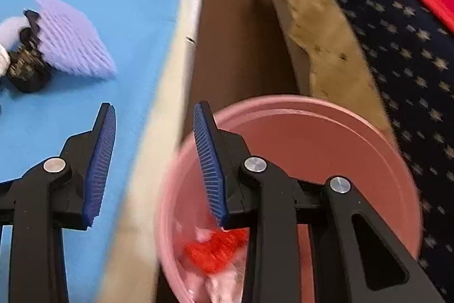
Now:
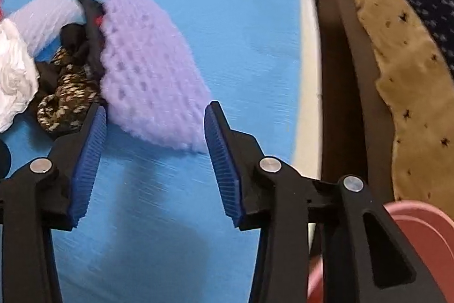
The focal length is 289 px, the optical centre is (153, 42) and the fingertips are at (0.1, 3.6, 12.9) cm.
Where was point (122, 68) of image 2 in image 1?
[48, 39]
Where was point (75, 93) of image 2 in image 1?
[26, 55]
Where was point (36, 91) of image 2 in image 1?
[9, 63]
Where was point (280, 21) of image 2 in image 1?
[163, 0]
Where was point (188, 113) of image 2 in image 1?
[87, 56]
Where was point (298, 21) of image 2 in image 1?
out of view
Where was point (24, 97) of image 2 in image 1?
[3, 67]
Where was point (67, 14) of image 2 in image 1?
[21, 25]
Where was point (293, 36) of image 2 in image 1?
[172, 8]
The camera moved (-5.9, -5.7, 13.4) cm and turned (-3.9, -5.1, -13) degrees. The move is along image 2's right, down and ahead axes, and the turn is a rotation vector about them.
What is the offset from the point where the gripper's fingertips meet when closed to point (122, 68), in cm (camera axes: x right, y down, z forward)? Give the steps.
Match in image 1: (48, 39)
Lens distortion: small
With the camera's turn undone = (48, 39) rotated by (3.9, 5.1, 13) degrees = (81, 0)
Parallax in y = 0 - 68 = -68 px
Pixels from centre = 0 - 42 = -42 px
Depth = (focal length * move down - pixels from centre * move ahead) / parallax = (289 * (-5.7) - (-42) * 13.4) / (-68) = (-1647.3 - (-562.8)) / (-68) = -1084.5 / (-68) = 15.9 cm
Right of the camera = (x - centre x) * depth / focal length = (122 - 153) * 15.9 / 289 = -1.7 cm
Down from the camera = (y - centre y) * depth / focal length = (68 - 42) * 15.9 / 289 = 1.4 cm
From the fingertips = (right, down, depth) - fingertips = (-1.7, 1.4, 15.9) - (0.1, 3.6, 12.9) = (-1.8, -2.2, 3.0) cm
Between the fingers? no
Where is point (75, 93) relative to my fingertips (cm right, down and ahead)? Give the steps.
Match in image 1: (26, 55)
Lens distortion: small
With the camera's turn undone = (26, 55) rotated by (3.9, 5.1, 13) degrees = (58, 10)
Parallax in y = 10 - 93 = -83 px
Pixels from centre = 10 - 42 = -32 px
Depth = (focal length * move down - pixels from centre * move ahead) / parallax = (289 * (-5.7) - (-32) * 13.4) / (-83) = (-1647.3 - (-428.8)) / (-83) = -1218.5 / (-83) = 14.7 cm
Right of the camera ≈ -4.1 cm
Down from the camera ≈ 2.7 cm
From the fingertips = (right, down, depth) - fingertips = (-4.1, 2.7, 14.7) - (0.1, 3.6, 12.9) = (-4.2, -0.9, 1.8) cm
Between the fingers? no
